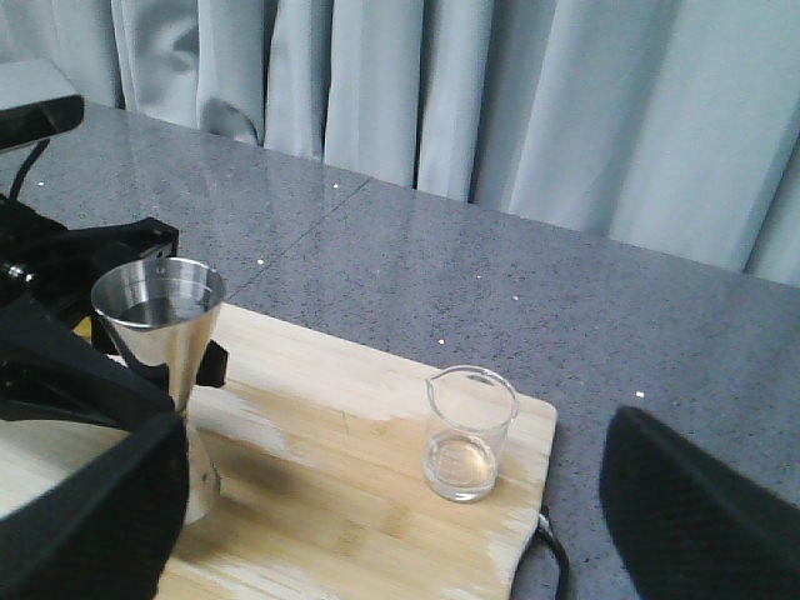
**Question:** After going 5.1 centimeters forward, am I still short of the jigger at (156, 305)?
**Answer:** Yes

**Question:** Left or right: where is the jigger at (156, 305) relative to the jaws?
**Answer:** left

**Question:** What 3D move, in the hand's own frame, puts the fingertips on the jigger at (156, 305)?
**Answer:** Left by 9.6 centimeters, down by 2.0 centimeters, forward by 12.5 centimeters

